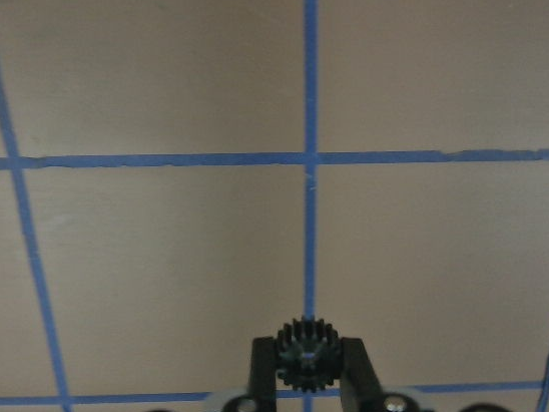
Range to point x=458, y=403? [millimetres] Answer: Roughly 473 mm.
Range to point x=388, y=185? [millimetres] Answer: Roughly 387 mm.
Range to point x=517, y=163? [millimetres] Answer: Roughly 383 mm.
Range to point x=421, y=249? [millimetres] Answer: Roughly 409 mm.
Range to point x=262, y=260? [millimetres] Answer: Roughly 409 mm.
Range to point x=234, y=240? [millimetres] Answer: Roughly 402 mm.
